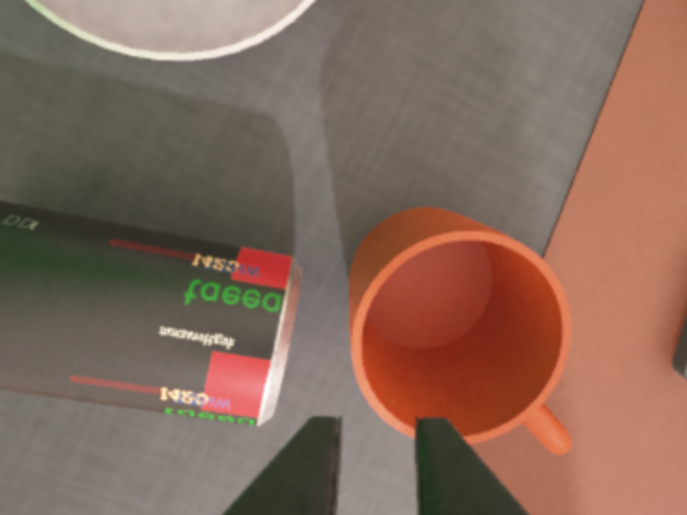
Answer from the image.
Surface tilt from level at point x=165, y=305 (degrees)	30 degrees
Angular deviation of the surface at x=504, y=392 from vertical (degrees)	2 degrees
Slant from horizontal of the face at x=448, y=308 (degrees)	0 degrees
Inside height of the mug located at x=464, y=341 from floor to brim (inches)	2.7 inches
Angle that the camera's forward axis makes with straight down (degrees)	14 degrees
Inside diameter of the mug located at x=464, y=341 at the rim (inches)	2.8 inches
